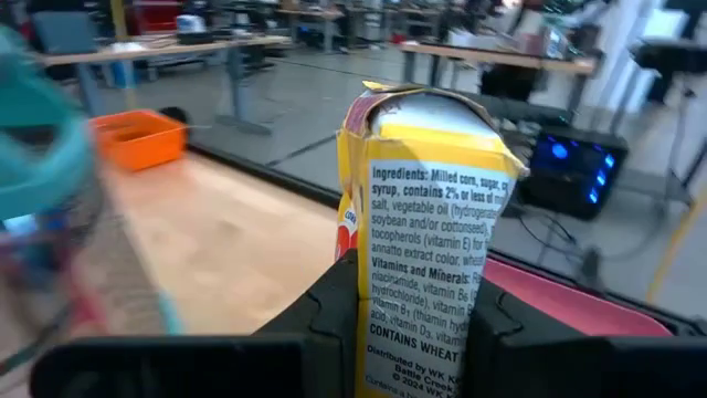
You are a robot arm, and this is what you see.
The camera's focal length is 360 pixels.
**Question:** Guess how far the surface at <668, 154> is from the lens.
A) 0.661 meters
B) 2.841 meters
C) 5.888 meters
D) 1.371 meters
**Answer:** B

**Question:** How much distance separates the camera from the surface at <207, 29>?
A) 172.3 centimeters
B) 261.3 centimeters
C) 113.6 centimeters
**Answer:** B

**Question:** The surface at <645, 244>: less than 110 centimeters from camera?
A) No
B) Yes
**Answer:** A

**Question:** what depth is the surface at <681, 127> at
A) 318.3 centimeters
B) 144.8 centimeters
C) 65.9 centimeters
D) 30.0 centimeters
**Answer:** A

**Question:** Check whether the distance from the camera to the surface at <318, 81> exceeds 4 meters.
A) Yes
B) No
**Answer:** A

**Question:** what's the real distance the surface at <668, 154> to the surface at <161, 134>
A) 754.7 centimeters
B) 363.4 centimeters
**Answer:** B

